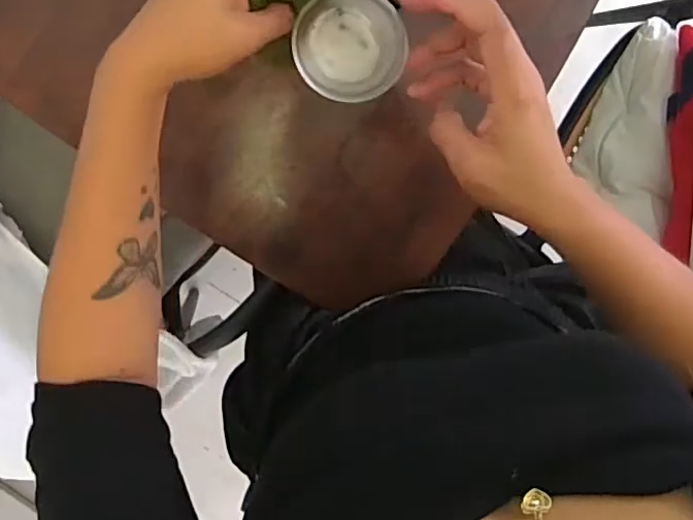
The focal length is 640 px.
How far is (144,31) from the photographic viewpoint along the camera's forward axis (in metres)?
0.30

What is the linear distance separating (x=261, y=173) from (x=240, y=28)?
0.32 m

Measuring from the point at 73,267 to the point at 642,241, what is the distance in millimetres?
330

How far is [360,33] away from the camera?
34.3 cm

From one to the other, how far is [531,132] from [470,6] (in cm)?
7.1

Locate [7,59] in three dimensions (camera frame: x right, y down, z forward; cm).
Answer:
(-34.3, -19.5, 55.4)

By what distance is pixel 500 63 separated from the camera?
0.981ft

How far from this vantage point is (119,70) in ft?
1.01

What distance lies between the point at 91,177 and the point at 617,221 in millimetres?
298

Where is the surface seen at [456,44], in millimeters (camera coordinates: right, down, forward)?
(65, -119, 343)

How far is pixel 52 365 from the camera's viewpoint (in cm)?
34.8

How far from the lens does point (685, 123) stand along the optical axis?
739 mm

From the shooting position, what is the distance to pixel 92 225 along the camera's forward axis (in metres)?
0.33

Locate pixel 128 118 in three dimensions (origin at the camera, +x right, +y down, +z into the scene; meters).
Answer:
(-0.115, -0.074, 0.316)

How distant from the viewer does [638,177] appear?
0.81m

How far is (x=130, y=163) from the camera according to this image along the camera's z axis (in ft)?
1.08
